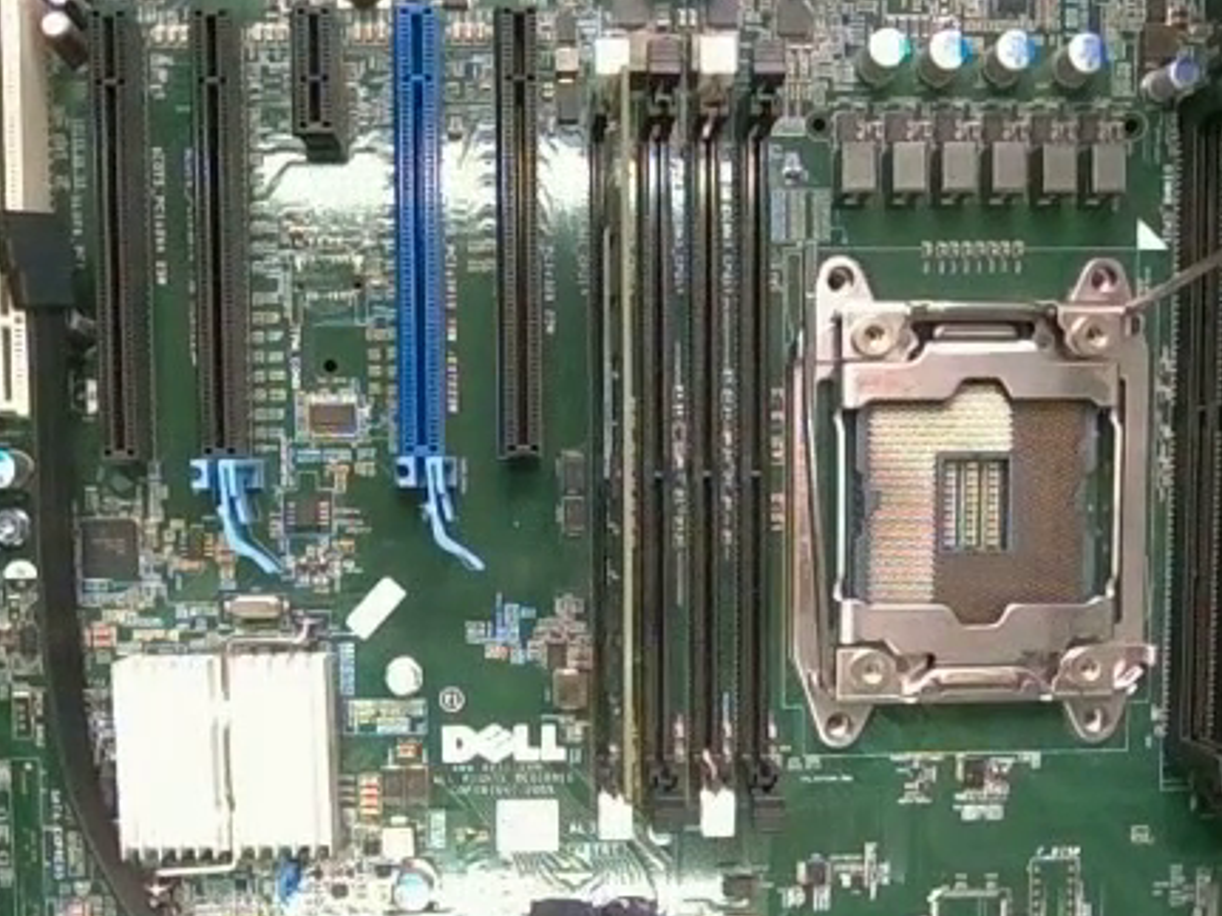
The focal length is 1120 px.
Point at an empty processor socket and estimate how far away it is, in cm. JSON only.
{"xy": [976, 497], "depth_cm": 23.5}
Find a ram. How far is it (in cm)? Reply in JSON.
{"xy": [630, 443], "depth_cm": 23.2}
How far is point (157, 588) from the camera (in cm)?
23.5
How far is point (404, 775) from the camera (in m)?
0.238
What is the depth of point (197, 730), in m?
0.227
